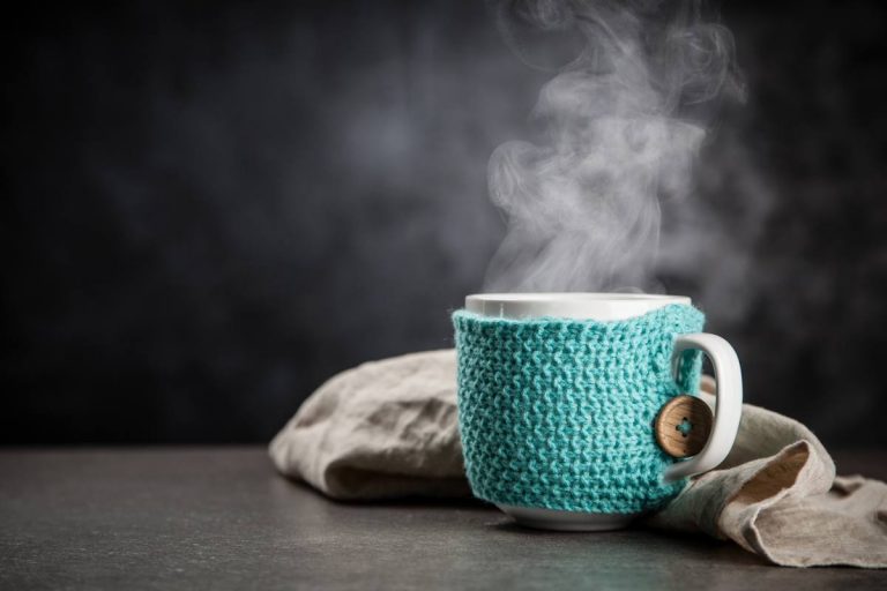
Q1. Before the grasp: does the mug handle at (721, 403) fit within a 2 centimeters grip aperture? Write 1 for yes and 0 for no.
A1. 0

